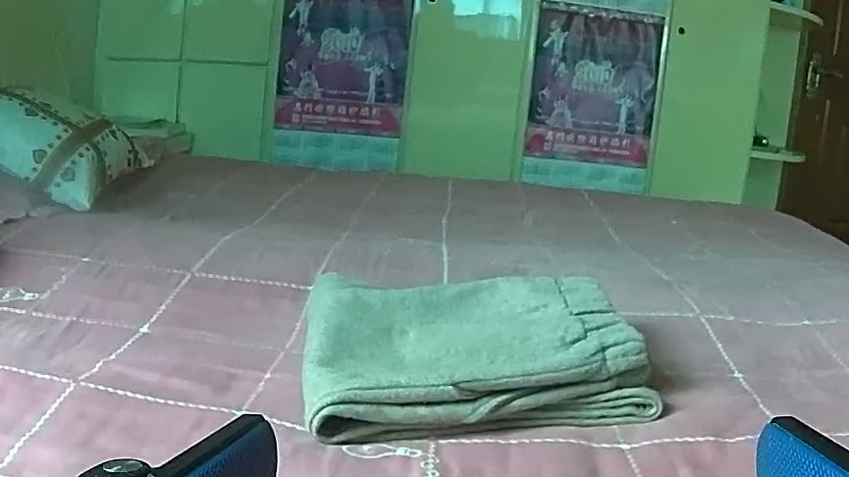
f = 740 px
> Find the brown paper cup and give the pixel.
Not in this picture
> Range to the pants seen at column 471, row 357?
0.640 m
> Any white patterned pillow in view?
Yes
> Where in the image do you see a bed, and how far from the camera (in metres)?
column 814, row 275, 1.234 m
